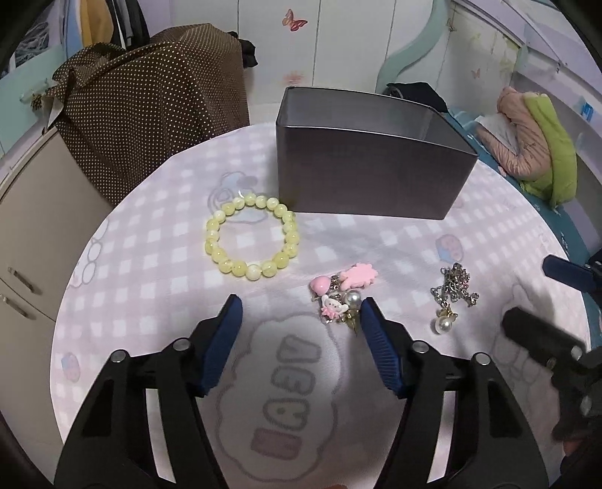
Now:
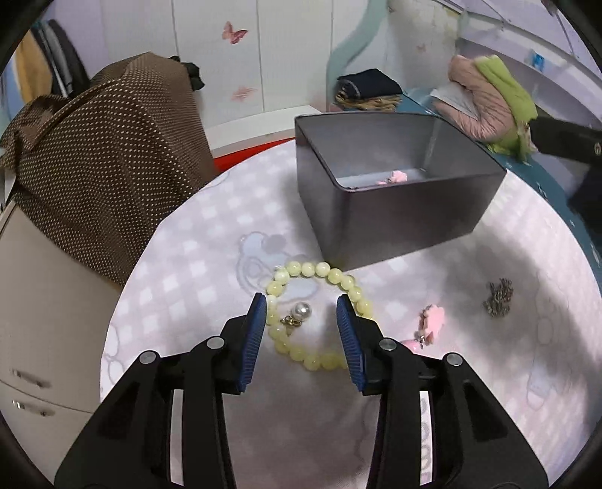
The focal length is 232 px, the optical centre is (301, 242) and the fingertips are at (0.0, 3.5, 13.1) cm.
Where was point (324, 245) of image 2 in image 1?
[281, 185]
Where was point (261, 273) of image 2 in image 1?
[227, 199]
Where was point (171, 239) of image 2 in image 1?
[174, 167]
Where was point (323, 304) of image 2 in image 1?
[263, 229]
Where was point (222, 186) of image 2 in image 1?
[229, 137]
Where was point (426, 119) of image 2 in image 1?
[419, 107]
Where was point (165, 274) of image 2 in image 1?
[160, 189]
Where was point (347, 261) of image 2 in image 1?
[296, 203]
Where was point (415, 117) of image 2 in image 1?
[405, 103]
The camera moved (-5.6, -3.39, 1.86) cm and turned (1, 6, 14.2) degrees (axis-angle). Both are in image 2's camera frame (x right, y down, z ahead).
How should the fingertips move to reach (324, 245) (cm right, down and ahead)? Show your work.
In image 1: (281, 185)
Lens distortion: small
Corrected for the turn = (281, 185) rotated by (-1, -6, -14.2) degrees = (243, 198)
Parallax in x = 243 - 324 = -81 px
Pixels from centre = 243 - 301 = -58 px
Depth = (focal length * move right - pixels from centre * move ahead) / parallax = (232 * (-5.6) - (-58) * 1.86) / (-81) = (-1299.2 - (-107.88)) / (-81) = -1191.32 / (-81) = 14.7 cm
Right of the camera = (x - centre x) * depth / focal length = (324 - 301) * 14.7 / 232 = 1.5 cm
Down from the camera = (y - centre y) * depth / focal length = (245 - 242) * 14.7 / 232 = 0.2 cm
Offset = (right, down, depth) - fingertips = (1.5, 0.2, 14.7) - (0.0, 3.5, 13.1) = (1.5, -3.3, 1.6) cm
Would the fingertips close on that exact spot? no
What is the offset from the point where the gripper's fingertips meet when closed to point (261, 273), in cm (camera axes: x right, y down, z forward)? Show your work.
In image 1: (227, 199)
Lens distortion: small
Corrected for the turn = (227, 199) rotated by (-1, -6, -14.2) degrees = (191, 225)
Parallax in x = 191 - 261 = -70 px
Pixels from centre = 191 - 301 = -110 px
Depth = (focal length * move right - pixels from centre * move ahead) / parallax = (232 * (-5.6) - (-110) * 1.86) / (-70) = (-1299.2 - (-204.6)) / (-70) = -1094.6 / (-70) = 15.6 cm
Right of the camera = (x - centre x) * depth / focal length = (261 - 301) * 15.6 / 232 = -2.7 cm
Down from the camera = (y - centre y) * depth / focal length = (273 - 242) * 15.6 / 232 = 2.1 cm
Offset = (right, down, depth) - fingertips = (-2.7, 2.1, 15.6) - (0.0, 3.5, 13.1) = (-2.7, -1.4, 2.5) cm
Would the fingertips close on that exact spot? no
